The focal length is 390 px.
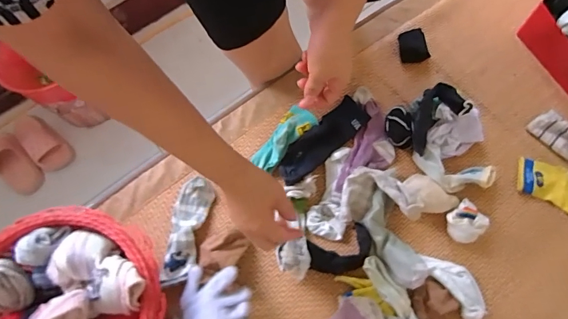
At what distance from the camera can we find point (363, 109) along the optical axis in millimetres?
688

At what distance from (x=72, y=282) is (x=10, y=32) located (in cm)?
36.4

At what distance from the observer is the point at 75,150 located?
1323 mm

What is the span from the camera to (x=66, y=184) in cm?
130.9

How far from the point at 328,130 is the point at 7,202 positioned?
105.2 centimetres

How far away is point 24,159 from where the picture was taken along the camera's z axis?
48.36 inches

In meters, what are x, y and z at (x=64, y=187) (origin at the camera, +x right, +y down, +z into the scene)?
(-0.677, 0.085, 1.306)

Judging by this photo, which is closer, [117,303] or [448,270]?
[117,303]

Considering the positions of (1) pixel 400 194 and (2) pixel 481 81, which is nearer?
(1) pixel 400 194

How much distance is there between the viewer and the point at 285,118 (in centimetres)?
69.9

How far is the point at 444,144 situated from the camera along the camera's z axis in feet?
2.130

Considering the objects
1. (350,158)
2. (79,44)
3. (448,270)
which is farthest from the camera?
(350,158)

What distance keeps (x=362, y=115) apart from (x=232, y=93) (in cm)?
83.2

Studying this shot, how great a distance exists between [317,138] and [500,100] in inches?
13.96

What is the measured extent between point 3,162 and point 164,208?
825 mm

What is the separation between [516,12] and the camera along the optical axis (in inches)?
29.86

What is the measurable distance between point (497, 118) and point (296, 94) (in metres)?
0.371

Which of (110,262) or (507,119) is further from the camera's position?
(507,119)

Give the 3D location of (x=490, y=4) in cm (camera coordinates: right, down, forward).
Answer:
(43.6, -32.6, 77.4)

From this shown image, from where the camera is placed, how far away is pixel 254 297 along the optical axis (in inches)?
24.16

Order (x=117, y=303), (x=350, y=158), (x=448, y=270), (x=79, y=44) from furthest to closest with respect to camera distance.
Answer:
1. (x=350, y=158)
2. (x=448, y=270)
3. (x=117, y=303)
4. (x=79, y=44)

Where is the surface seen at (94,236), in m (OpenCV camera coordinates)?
(-0.256, 0.104, 0.571)

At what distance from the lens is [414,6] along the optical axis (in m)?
0.778
